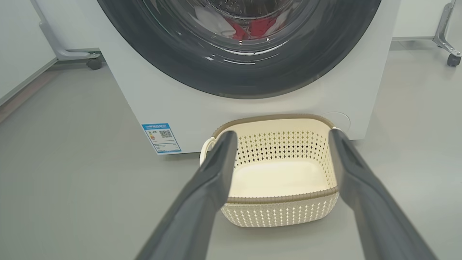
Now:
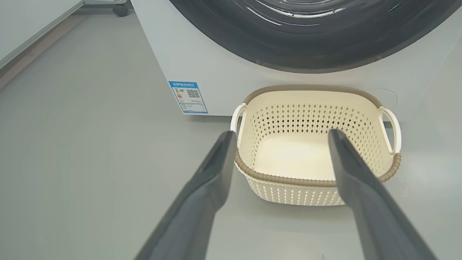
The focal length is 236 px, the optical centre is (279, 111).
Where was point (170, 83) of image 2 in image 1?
[143, 126]
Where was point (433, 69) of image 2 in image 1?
[373, 90]
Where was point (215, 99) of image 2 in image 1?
[187, 136]
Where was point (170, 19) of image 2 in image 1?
[140, 69]
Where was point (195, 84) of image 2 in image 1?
[167, 125]
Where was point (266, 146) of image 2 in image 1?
[239, 175]
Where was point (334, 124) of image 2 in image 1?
[298, 148]
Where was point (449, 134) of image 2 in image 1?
[404, 146]
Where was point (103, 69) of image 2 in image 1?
[77, 120]
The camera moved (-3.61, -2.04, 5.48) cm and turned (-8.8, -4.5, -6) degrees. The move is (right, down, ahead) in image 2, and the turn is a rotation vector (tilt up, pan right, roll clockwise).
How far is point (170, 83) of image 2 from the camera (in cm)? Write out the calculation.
Same point in image 1: (143, 126)
Lens distortion: small
Without the rotation = (143, 126) rotated by (8.8, 4.5, 6) degrees = (167, 77)
Shift in y = 77 - 83 = -6 px, too small to triangulate
Depth by eye: about 51.9 cm
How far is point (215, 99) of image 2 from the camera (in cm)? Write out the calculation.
Same point in image 1: (187, 136)
Lens distortion: small
Without the rotation = (187, 136) rotated by (8.8, 4.5, 6) degrees = (208, 91)
Shift in y = 91 - 99 = -8 px, too small to triangulate
Depth by eye: about 54.6 cm
